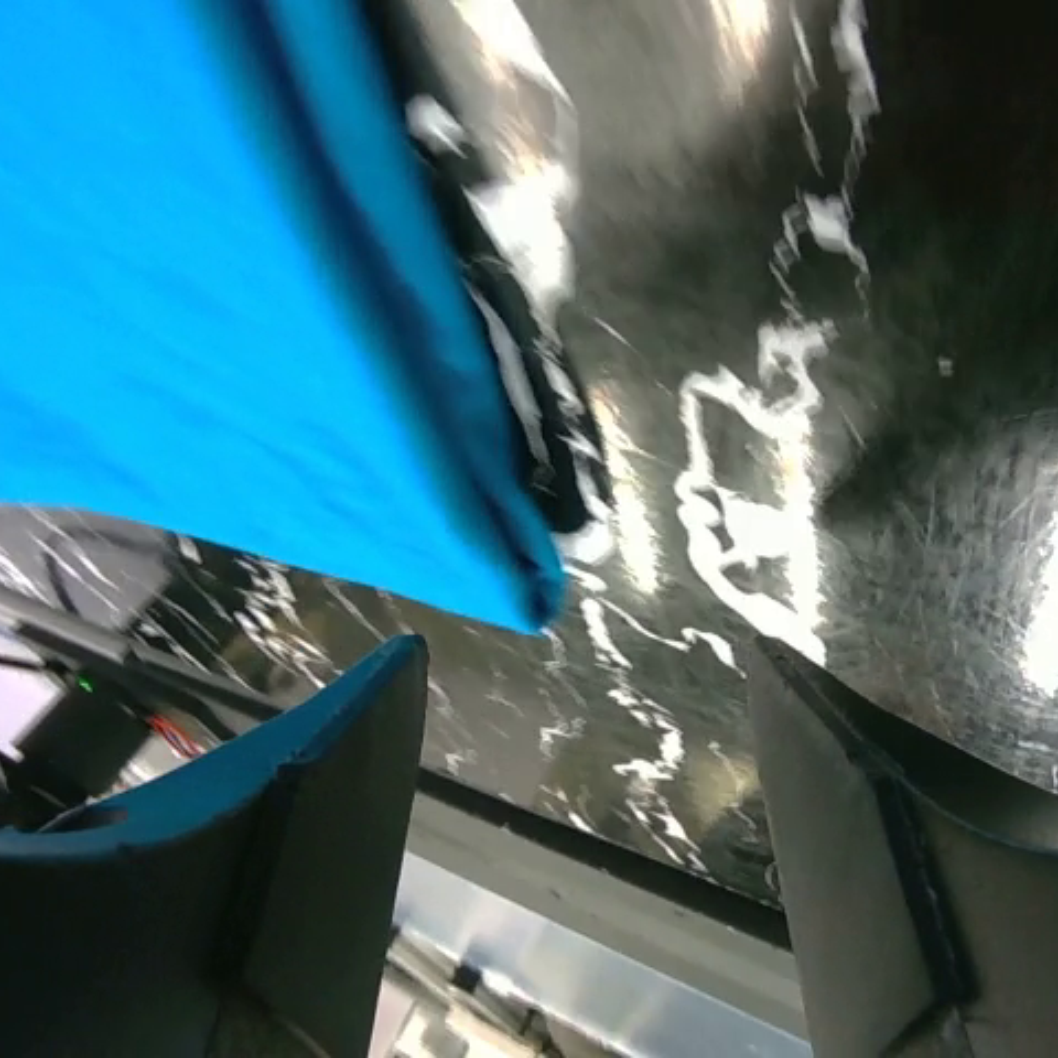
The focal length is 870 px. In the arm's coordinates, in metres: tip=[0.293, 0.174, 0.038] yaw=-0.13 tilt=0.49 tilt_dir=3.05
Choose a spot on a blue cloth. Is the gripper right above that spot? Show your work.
Blue cloth: pixel (177, 309)
Spot straight below the gripper: (657, 534)
Gap right in the picture ≈ -0.092 m
Gap up in the picture ≈ 0.031 m
Picture right, in the arm's axes = (cos(yaw), sin(yaw)) = (cos(-0.13), sin(-0.13)) = (0.992, -0.130)
Picture up, in the arm's axes = (-sin(yaw), cos(yaw)) = (0.130, 0.992)
Move = gap right × picture right + gap up × picture up = -0.092 × (0.992, -0.130) + 0.031 × (0.130, 0.992) = (-0.087, 0.043) m
Target = tip + move = (0.293, 0.174) + (-0.087, 0.043) = (0.206, 0.217) m
Length of the move = √((-0.087)² + 0.043²) = 0.097 m
Lined up (within 0.02 m)? 0.097 ≥ 0.02, so no
